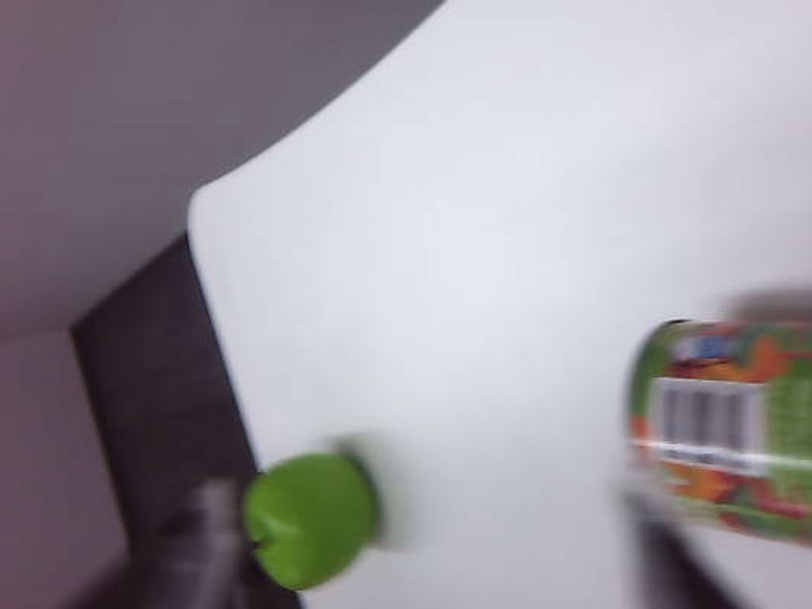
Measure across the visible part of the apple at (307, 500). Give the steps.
Physical size ≈ 7.4 cm
Opposite edges: (292, 459), (336, 575)
Size in pixels = √((336 − 292)² + (575 − 459)²) = 124 px
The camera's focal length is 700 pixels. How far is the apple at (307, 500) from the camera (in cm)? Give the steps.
Distance = focal length × physical size ÷ size in pixels = 700 × 7.4 ÷ 124 = 41.8 cm
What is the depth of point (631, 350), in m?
0.303
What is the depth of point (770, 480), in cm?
19.0
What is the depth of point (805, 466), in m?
0.183
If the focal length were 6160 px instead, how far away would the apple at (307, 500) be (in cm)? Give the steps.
Distance = focal length × physical size ÷ size in pixels = 6160 × 7.4 ÷ 124 = 367.6 cm
